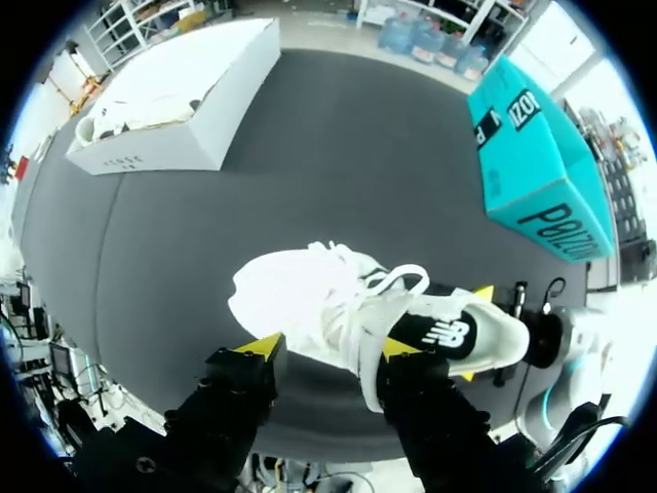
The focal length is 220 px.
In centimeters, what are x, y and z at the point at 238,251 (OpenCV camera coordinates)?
(-10.3, -0.1, 23.1)

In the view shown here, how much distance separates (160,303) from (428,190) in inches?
15.16

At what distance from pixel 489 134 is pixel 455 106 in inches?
4.15

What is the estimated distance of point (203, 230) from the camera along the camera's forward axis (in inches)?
9.09

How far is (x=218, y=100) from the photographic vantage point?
0.583 ft

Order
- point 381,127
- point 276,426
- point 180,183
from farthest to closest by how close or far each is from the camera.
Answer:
point 381,127 → point 180,183 → point 276,426

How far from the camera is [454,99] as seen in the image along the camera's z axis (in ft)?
0.999

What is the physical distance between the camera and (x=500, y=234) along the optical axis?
267 millimetres

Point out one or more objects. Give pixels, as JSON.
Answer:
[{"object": "shoe", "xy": [308, 303]}]

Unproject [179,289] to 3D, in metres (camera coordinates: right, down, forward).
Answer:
(-0.185, 0.045, 0.218)

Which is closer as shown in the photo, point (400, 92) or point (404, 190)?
point (404, 190)

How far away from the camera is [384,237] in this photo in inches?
9.76

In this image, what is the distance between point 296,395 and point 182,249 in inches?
8.86

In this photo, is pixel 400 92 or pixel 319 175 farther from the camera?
pixel 400 92

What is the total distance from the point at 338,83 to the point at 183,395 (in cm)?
52.8

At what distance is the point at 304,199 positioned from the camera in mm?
246

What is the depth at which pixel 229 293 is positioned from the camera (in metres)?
0.224

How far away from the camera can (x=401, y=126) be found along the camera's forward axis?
0.905ft
